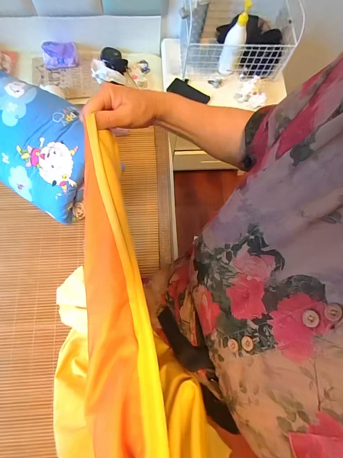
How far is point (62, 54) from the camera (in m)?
0.977
